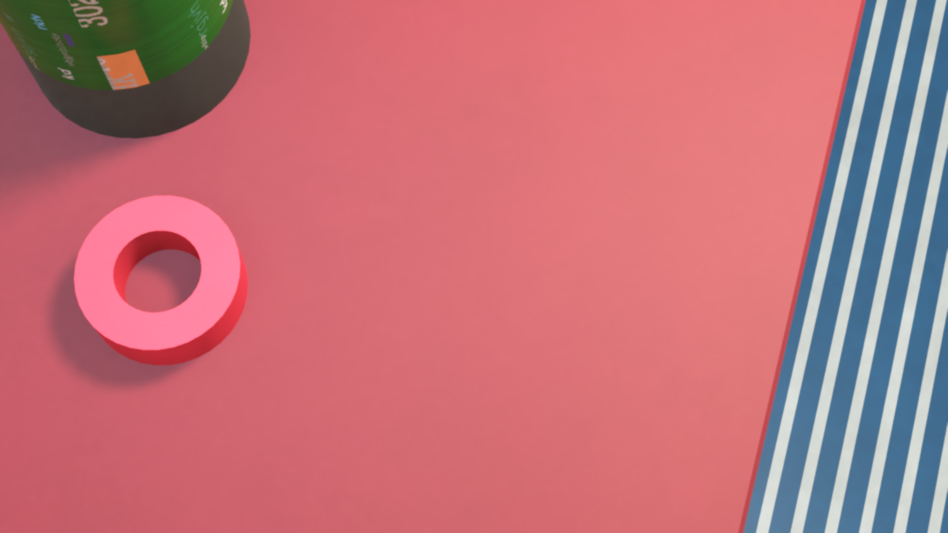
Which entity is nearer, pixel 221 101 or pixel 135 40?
pixel 135 40

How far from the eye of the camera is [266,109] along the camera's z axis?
55.2 cm

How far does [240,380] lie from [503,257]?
0.355ft

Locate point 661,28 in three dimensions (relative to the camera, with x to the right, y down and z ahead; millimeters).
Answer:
(76, -96, 566)

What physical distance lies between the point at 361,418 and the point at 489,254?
0.261 feet

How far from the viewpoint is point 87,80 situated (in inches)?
19.81

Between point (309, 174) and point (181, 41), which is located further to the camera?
point (309, 174)

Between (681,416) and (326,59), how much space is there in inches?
7.84

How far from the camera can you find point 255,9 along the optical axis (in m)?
0.568

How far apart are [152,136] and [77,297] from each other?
7.8cm

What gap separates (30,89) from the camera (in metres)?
0.554

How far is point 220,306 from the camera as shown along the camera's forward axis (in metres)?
0.502

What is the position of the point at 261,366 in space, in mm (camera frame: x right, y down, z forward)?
(-78, 37, 514)

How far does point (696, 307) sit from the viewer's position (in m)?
0.523

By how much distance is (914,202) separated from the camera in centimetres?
157.4

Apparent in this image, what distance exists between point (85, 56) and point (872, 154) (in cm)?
125.7

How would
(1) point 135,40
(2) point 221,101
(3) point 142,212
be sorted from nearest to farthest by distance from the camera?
(1) point 135,40 → (3) point 142,212 → (2) point 221,101

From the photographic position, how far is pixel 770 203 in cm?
53.8

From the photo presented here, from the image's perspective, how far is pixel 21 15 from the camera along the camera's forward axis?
46.8cm

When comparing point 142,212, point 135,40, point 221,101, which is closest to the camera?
point 135,40

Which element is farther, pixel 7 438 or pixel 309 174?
pixel 309 174

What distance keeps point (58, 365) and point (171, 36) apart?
0.128 metres

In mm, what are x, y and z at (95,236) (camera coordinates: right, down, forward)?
(-138, -11, 512)
